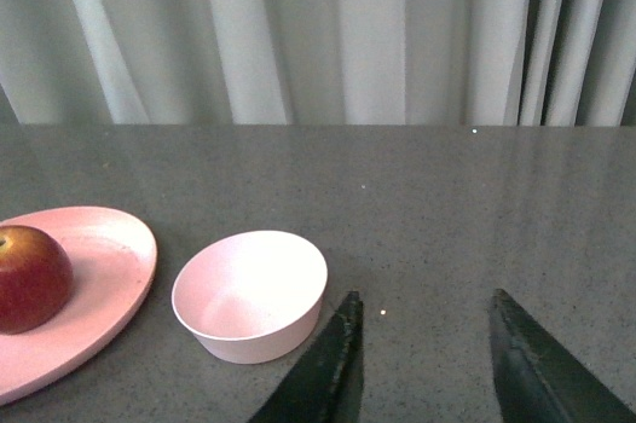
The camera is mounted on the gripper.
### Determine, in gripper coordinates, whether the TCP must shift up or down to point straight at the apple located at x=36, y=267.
Down

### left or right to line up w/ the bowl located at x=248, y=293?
Left

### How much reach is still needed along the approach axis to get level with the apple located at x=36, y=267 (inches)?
8.7 in

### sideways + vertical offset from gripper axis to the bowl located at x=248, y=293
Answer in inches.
5.1 in to the left; 8.5 in down

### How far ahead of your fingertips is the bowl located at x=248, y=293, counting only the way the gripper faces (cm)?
24.5 cm

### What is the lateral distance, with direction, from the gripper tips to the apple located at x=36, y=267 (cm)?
28.6 cm to the left

